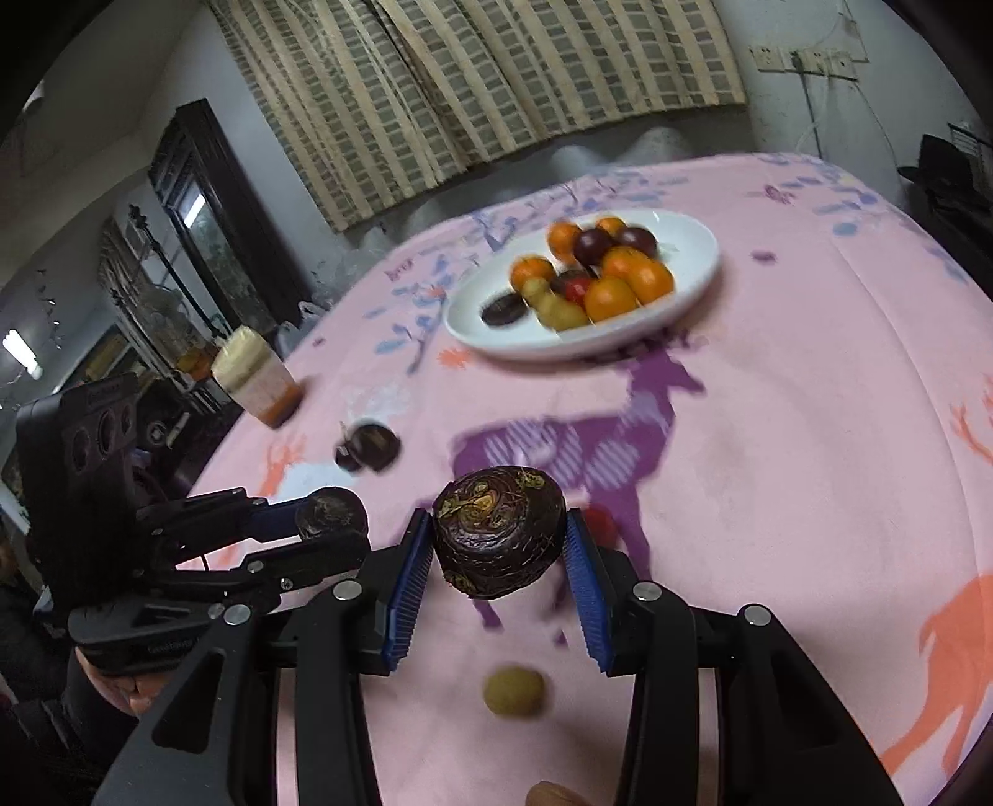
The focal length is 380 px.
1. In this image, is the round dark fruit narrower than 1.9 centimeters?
No.
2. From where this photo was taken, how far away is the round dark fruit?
~10.4 centimeters.
